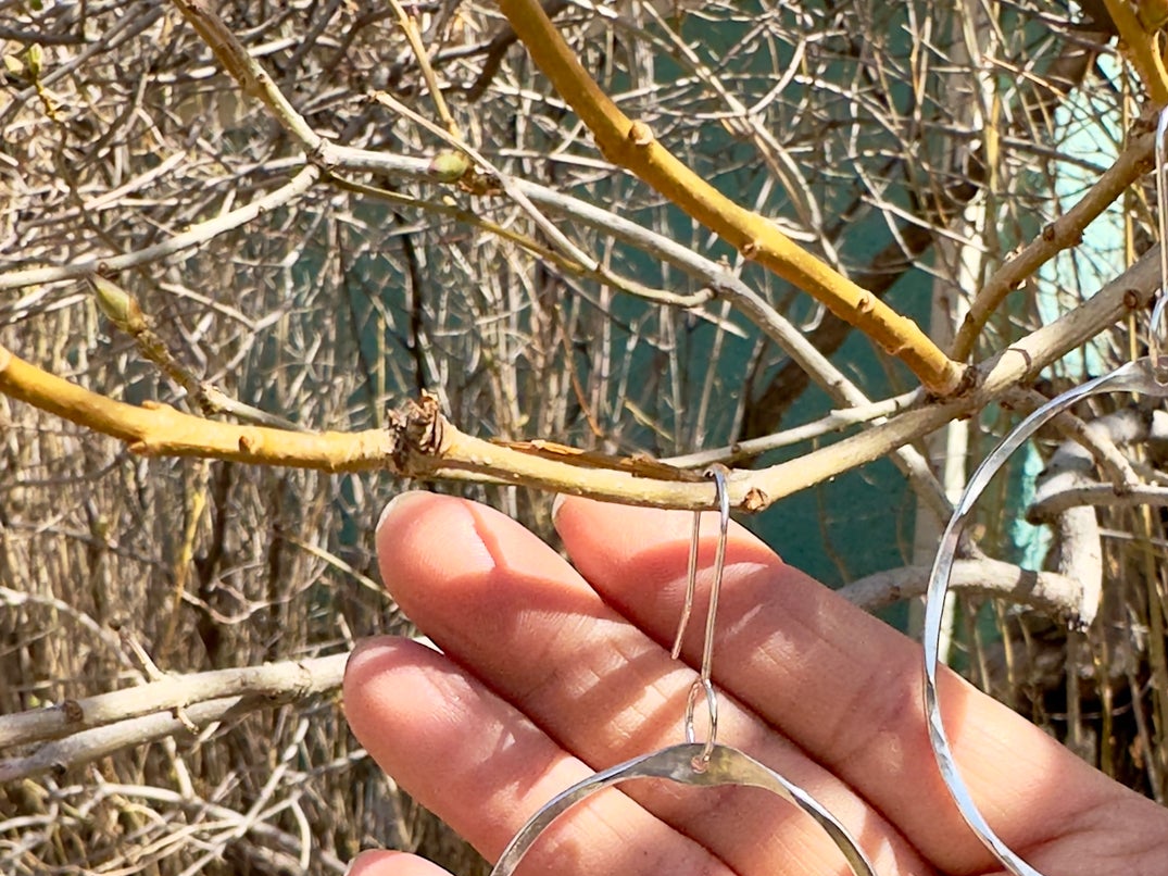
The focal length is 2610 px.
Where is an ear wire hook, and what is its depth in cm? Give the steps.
Location: (708, 624)
Endpoints: (695, 768), (712, 470)
Size in pixels = sqrt((712 - 695)^2 + (768 - 470)^2) = 298 px
Physical size: about 2.8 cm
Distance = focal length * physical size / size in pixels = 2610 * 2.8 / 298 = 24.5 cm
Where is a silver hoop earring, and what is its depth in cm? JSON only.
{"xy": [680, 768], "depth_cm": 24.7}
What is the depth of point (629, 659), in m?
0.26
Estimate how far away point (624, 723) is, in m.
0.26
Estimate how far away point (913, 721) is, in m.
0.26
